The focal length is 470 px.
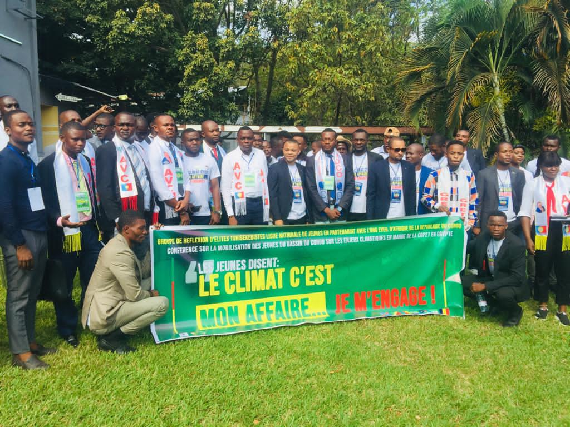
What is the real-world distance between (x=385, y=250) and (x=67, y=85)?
830 inches

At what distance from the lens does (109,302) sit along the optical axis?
425cm

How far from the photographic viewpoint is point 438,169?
20.0ft

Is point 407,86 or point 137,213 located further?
point 407,86

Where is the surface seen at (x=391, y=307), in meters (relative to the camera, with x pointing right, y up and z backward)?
(1.21, -1.07, -5.32)

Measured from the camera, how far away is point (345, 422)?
3324 millimetres

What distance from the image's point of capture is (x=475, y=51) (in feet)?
40.5

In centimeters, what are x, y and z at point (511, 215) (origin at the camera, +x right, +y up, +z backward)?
(289, -2, -598)

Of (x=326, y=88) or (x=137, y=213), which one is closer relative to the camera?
(x=137, y=213)

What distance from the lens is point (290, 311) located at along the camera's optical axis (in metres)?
5.03

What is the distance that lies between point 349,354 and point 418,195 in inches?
113

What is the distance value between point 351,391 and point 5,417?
254 cm

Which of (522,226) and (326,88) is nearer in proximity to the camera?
(522,226)

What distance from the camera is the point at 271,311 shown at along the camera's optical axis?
16.3 ft

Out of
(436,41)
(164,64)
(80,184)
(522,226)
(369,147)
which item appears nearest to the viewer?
(80,184)

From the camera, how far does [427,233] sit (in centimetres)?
543

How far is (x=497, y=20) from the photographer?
11.8 meters

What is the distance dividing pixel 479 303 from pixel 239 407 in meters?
3.19

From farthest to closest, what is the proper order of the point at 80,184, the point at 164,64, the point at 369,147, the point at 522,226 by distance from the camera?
the point at 164,64 → the point at 369,147 → the point at 522,226 → the point at 80,184

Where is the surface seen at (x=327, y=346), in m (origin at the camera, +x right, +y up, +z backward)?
(0.40, -1.28, -4.50)

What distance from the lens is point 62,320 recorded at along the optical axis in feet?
15.1

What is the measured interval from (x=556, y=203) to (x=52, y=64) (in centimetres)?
2326

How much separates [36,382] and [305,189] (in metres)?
3.73
